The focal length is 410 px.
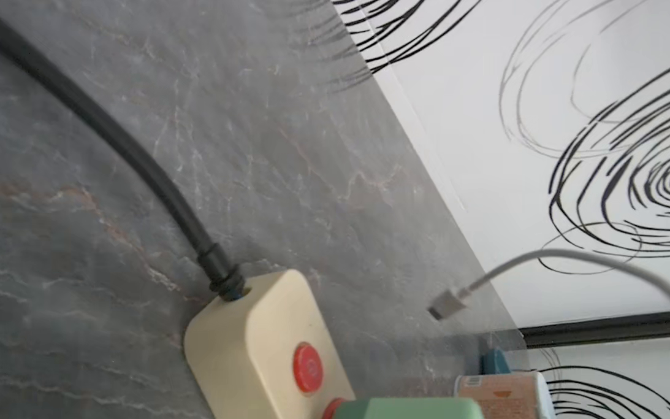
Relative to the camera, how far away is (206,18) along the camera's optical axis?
19.5 cm

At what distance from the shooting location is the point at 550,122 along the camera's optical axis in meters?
0.515

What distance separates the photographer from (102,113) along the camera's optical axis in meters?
0.123

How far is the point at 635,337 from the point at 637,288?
0.110 metres

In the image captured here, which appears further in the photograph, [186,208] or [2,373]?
[186,208]

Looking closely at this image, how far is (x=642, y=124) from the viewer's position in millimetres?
520

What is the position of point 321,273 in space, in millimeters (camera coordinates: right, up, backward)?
(-9, -34, -229)

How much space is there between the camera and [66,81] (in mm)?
116

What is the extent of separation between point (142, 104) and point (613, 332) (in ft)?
2.857

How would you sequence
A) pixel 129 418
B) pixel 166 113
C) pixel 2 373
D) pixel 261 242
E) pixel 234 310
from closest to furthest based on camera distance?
pixel 2 373, pixel 129 418, pixel 234 310, pixel 166 113, pixel 261 242

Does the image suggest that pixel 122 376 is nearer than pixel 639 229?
Yes

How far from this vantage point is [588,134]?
0.529 metres

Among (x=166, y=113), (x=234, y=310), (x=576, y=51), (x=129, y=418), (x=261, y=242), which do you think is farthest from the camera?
(x=576, y=51)

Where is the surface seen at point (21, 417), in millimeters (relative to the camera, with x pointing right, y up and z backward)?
(-73, -46, -80)

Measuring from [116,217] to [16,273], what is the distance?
0.117ft

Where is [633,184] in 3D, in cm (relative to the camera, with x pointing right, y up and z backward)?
(34.1, 2.2, -58.4)

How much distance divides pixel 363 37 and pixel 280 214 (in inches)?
11.02

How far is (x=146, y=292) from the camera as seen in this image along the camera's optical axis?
122 millimetres

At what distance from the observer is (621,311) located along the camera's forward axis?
784mm

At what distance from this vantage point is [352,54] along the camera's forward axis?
0.374 m

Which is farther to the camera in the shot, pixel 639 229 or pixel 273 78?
pixel 639 229

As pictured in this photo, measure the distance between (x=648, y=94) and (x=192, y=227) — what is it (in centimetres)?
50.8

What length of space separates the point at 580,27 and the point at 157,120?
0.421 m
